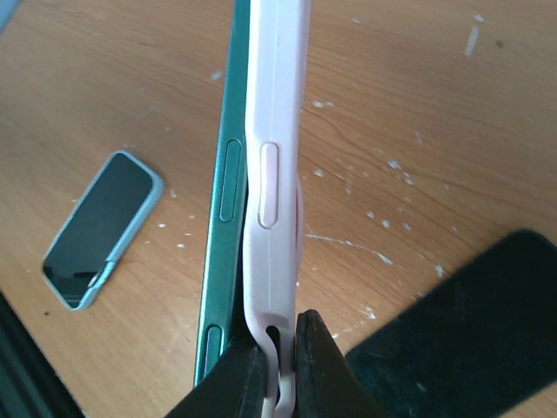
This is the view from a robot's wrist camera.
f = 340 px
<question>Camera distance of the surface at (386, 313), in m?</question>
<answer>0.225 metres</answer>
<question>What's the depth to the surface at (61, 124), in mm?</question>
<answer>405 millimetres</answer>
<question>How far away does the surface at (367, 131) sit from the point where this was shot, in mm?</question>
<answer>258 millimetres</answer>
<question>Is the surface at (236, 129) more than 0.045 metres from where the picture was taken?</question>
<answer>yes</answer>
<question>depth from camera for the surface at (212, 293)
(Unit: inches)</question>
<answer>3.0 inches</answer>
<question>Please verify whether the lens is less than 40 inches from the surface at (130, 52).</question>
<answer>yes</answer>
